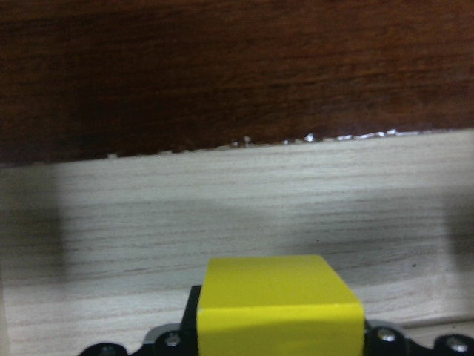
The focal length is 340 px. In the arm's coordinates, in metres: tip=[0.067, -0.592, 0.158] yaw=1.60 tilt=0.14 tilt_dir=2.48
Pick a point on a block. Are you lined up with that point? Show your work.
Block: pixel (278, 304)
Where the gripper would land: (253, 274)
Offset right in the image ~ -0.004 m
Offset up in the image ~ 0.018 m, after correcting for the viewing angle (in raw pixels, the point is below the landing spot)
Image right, in the arm's axes = (cos(yaw), sin(yaw)) = (cos(1.60), sin(1.60)) = (-0.029, 1.000)
Image up, in the arm's axes = (-sin(yaw), cos(yaw)) = (-1.000, -0.029)
Move = offset right * image right + offset up * image up = -0.004 * (-0.029, 1.000) + 0.018 * (-1.000, -0.029) = (-0.018, -0.005) m
Goal = tip + move = (0.067, -0.592) + (-0.018, -0.005) = (0.049, -0.597) m
Length of the move = sqrt((-0.018)**2 + (-0.005)**2) = 0.019 m
Lined up (within 0.02 m)? 0.019 < 0.02, so yes
